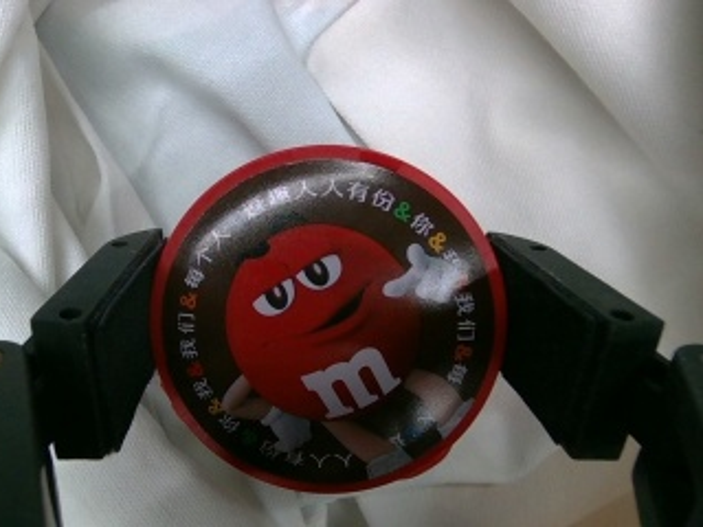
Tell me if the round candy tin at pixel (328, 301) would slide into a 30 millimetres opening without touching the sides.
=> no
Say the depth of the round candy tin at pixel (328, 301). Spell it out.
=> eighty-six millimetres
